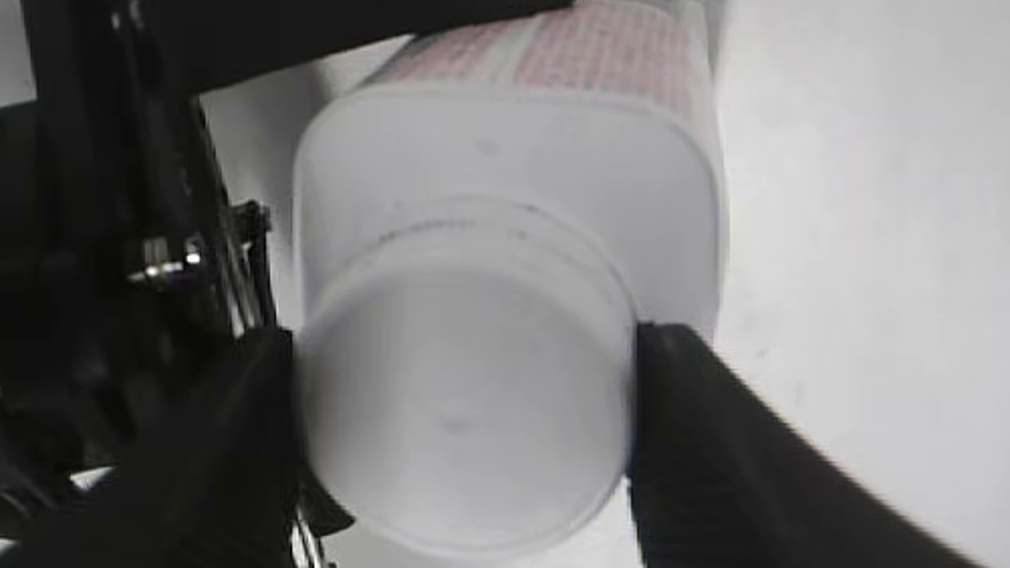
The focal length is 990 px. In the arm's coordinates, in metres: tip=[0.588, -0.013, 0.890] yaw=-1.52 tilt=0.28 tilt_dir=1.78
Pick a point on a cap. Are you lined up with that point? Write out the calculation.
Cap: at (464, 421)
Going straight down, the gripper lands at: (468, 400)
Gap right in the picture ≈ 0.004 m
Gap up in the picture ≈ 0.010 m (measured parallel to the ground, though from here the point appears below the landing spot)
Picture right, in the arm's axes = (cos(yaw), sin(yaw)) = (cos(-1.52), sin(-1.52)) = (0.051, -0.999)
Picture up, in the arm's axes = (-sin(yaw), cos(yaw)) = (0.999, 0.051)
Move = gap right × picture right + gap up × picture up = 0.004 × (0.051, -0.999) + 0.010 × (0.999, 0.051) = (0.010, -0.003) m
New position = tip + move = (0.588, -0.013) + (0.010, -0.003) = (0.598, -0.016) m
Length of the move = √(0.010² + (-0.003)²) = 0.010 m
Lined up (within 0.02 m)? 0.010 < 0.02, so yes
